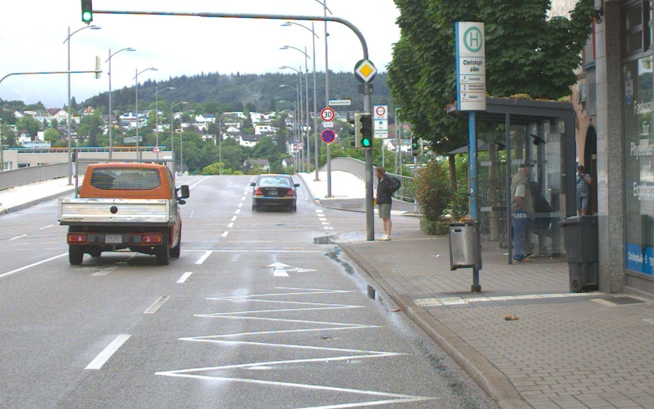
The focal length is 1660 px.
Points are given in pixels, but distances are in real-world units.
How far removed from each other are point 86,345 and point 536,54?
1864 cm

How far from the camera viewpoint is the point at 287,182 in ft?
205

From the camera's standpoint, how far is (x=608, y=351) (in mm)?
13757

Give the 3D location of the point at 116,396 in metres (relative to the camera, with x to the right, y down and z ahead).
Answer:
(-1.50, 1.36, 11.80)

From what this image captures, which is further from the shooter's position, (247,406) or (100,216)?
(100,216)

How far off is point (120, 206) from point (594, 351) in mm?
17157

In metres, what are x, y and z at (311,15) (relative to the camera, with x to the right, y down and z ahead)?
(-0.38, -4.64, 41.18)

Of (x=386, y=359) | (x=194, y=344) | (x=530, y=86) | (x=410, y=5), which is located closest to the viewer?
(x=386, y=359)

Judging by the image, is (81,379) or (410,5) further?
(410,5)

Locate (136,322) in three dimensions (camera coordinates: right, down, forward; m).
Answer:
(-2.07, 1.27, 17.99)

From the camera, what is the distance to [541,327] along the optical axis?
16084mm

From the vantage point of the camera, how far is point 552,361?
1320 cm

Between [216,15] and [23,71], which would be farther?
[23,71]

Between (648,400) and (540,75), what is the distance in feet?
72.0

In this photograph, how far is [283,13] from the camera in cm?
4125

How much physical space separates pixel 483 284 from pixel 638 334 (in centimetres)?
885

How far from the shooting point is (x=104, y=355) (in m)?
14.5

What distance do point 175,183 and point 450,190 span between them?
12.9 metres

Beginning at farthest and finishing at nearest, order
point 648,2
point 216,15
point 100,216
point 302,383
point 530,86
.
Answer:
point 216,15
point 530,86
point 100,216
point 648,2
point 302,383

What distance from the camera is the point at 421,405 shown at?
11451mm

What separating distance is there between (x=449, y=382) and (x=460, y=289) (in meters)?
10.2

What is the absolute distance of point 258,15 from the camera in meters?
41.2

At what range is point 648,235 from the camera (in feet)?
64.8
